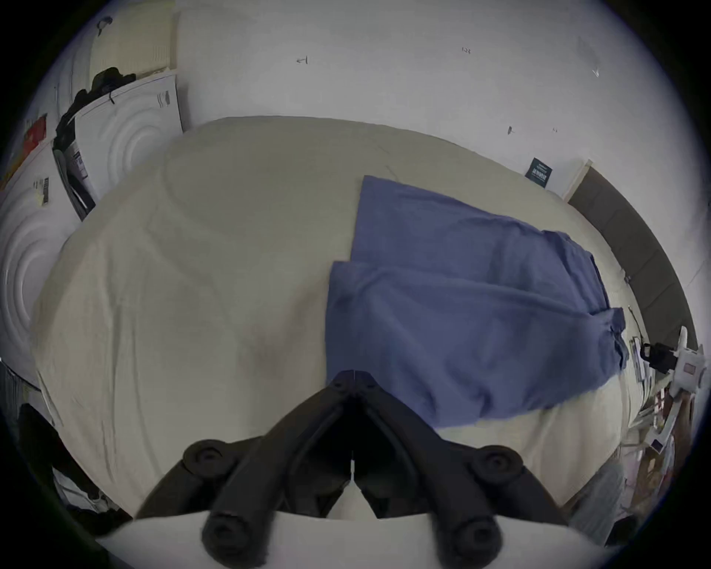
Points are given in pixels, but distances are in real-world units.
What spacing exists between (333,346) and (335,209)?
180 millimetres

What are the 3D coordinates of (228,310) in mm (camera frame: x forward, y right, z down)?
(169, -117, 23)

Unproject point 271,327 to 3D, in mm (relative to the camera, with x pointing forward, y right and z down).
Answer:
(168, -72, 36)

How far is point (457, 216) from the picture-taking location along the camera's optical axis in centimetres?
29.3

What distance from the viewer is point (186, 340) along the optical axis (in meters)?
0.146

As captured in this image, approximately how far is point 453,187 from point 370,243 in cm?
28.4

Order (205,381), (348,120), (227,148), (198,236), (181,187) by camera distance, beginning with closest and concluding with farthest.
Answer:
(205,381) < (198,236) < (181,187) < (227,148) < (348,120)

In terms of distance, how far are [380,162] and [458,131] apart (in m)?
0.687

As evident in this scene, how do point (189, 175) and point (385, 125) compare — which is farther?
point (385, 125)

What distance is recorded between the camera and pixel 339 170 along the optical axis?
339 mm

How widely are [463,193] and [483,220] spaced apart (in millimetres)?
107

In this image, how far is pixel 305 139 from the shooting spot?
0.438 metres

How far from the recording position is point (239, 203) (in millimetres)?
257

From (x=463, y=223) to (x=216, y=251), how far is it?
0.337m

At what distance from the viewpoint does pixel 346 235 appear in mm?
239

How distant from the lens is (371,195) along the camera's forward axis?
0.296 m

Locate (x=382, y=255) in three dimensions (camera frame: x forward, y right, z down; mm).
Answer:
(227, 29, -33)

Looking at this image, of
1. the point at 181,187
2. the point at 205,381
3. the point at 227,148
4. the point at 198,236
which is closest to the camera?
the point at 205,381

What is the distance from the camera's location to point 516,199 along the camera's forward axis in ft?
1.471

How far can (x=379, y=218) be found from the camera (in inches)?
10.44

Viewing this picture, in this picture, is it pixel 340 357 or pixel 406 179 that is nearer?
pixel 340 357

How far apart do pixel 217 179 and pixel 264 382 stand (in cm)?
35.5

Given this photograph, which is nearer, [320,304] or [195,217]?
[320,304]
